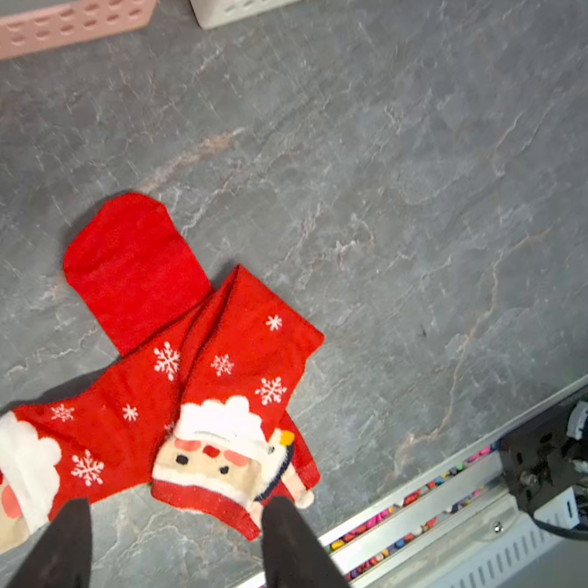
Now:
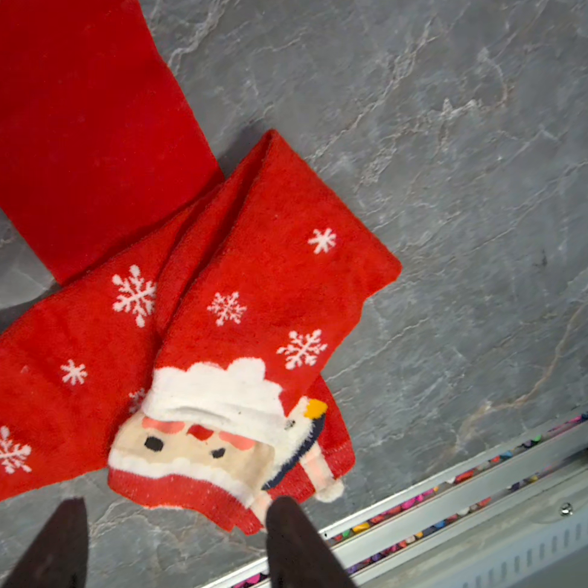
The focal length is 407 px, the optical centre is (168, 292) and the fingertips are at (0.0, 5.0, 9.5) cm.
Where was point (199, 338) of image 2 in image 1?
[207, 383]
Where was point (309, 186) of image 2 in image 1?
[263, 292]
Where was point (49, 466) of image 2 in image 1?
[114, 478]
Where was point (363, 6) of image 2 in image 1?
[281, 199]
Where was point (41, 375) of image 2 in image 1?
[112, 413]
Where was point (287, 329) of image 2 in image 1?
[260, 377]
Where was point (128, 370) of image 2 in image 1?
[163, 409]
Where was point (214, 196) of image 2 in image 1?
[210, 301]
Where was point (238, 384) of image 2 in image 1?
[233, 415]
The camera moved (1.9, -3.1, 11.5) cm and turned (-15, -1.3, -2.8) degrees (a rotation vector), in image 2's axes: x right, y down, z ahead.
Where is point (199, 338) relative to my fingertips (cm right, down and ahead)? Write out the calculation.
Match in image 1: (207, 383)
Lens distortion: small, but non-square pixels can throw off triangulation
Estimated depth ≈ 16.7 cm
Right of the camera = (x - centre x) · depth / focal length = (199 - 168) · 16.7 / 407 = 1.3 cm
Down from the camera = (y - centre y) · depth / focal length = (338 - 292) · 16.7 / 407 = 1.9 cm
From the fingertips = (right, down, depth) - fingertips = (1.3, 1.9, 16.7) - (0.0, 5.0, 9.5) = (1.3, -3.1, 7.2) cm
If I closed now, would that point be between the fingertips? no
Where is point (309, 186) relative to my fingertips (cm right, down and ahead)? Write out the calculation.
Match in image 1: (263, 292)
Lens distortion: small
With the camera's turn undone = (263, 292) rotated by (15, 1.3, 2.8) degrees = (279, 188)
Parallax in x = 279 - 309 = -30 px
Pixels from centre = 279 - 168 = 111 px
Depth = (focal length · move right - pixels from centre · move ahead) / parallax = (407 · 1.9 - 111 · 11.5) / (-30) = (773.3 - 1276.5) / (-30) = -503.2 / (-30) = 16.8 cm
Right of the camera ≈ 5.9 cm
Down from the camera ≈ -4.1 cm
From the fingertips = (right, down, depth) - fingertips = (5.9, -4.1, 16.8) - (0.0, 5.0, 9.5) = (5.9, -9.1, 7.3) cm
If I closed now, would that point be between the fingertips? no
